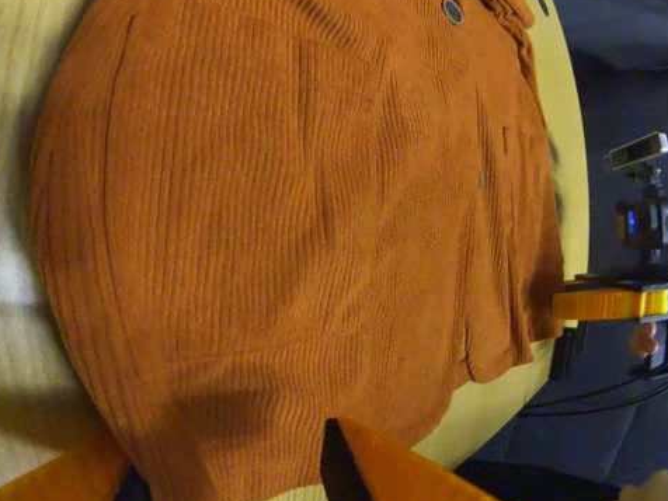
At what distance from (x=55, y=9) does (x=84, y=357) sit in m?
0.122

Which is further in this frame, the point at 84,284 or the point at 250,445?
the point at 250,445

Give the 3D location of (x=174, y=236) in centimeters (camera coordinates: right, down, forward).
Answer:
(-4.9, -0.5, 13.2)

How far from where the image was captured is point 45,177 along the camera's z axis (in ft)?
0.327

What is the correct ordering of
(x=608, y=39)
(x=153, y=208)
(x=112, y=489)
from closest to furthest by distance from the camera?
(x=112, y=489)
(x=153, y=208)
(x=608, y=39)

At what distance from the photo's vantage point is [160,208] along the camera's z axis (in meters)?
0.128

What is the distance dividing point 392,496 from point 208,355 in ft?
0.260

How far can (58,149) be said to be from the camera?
3.97 inches

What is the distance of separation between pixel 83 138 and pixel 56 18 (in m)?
0.049

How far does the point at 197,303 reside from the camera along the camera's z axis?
0.453 ft

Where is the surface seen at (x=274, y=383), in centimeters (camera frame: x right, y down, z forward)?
(-2.1, 5.8, 16.3)

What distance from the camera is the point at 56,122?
100 millimetres

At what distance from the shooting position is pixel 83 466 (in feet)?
0.321

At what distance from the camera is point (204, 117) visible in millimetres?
136

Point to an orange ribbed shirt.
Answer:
(291, 183)

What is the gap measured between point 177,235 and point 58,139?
0.050m

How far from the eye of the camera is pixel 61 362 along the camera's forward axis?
114 mm
